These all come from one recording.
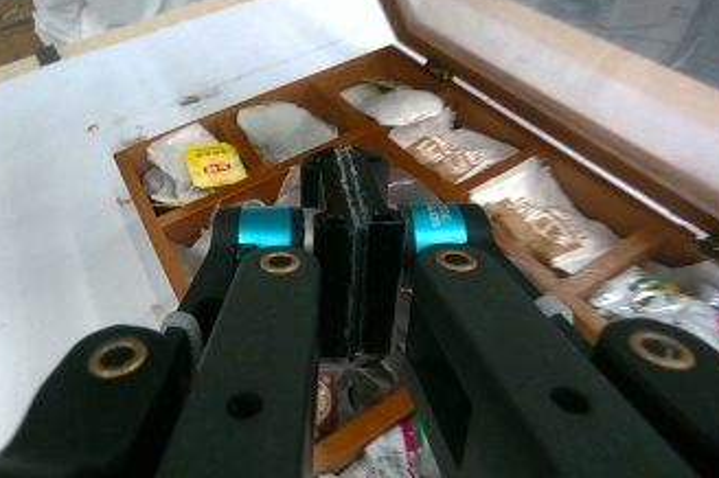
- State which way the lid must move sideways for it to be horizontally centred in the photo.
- Left.
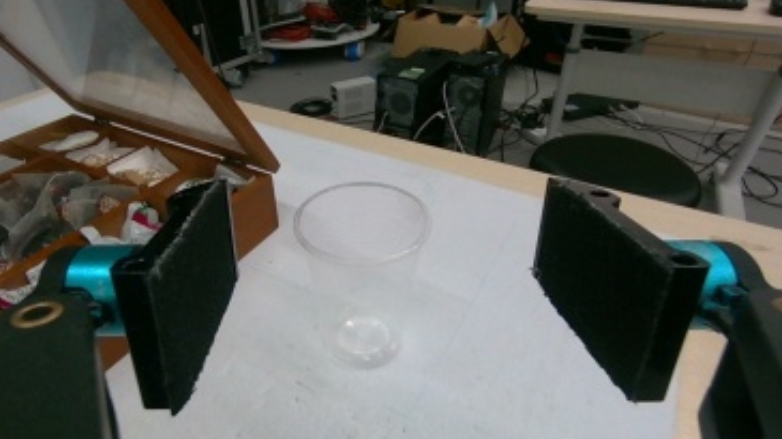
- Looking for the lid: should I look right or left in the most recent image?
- Left.
